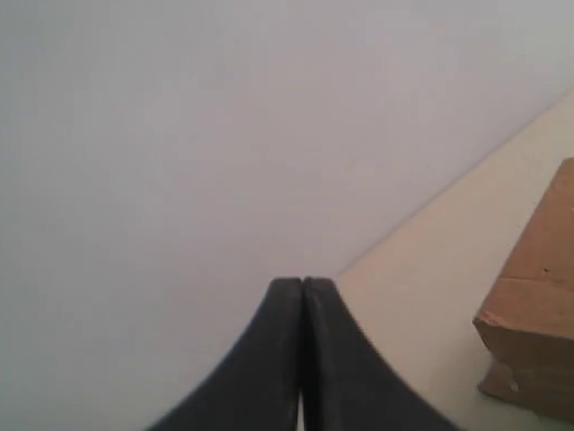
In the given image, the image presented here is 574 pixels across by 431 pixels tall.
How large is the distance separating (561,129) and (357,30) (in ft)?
1.007

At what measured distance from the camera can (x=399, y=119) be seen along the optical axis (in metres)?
0.738

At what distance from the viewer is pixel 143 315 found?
751 mm

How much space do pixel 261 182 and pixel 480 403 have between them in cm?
37.0

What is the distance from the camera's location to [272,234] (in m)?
0.754

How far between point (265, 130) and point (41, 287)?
341 millimetres

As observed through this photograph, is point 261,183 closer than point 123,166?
No

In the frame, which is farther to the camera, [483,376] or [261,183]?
[261,183]

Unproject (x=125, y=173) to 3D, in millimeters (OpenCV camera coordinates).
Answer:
(-197, -52, 671)

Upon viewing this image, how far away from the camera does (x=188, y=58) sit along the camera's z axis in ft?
2.091

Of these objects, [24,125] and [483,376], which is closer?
[483,376]

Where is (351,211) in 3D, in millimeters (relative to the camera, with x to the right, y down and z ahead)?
(91, -6, 771)

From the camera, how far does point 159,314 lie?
2.482 ft

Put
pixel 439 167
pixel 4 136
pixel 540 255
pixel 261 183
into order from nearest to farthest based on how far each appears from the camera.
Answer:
pixel 540 255, pixel 4 136, pixel 261 183, pixel 439 167

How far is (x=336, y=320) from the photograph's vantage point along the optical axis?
0.319 feet

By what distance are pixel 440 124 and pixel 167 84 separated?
1.239ft

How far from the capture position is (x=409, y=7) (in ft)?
2.243

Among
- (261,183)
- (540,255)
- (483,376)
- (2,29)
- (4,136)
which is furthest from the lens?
(261,183)

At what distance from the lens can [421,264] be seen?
69.7cm

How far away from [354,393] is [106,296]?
2.297ft

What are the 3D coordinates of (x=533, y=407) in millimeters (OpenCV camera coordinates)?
(194, 150, 441)

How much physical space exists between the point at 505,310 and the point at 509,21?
48.6 centimetres

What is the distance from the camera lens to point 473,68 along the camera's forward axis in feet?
2.420
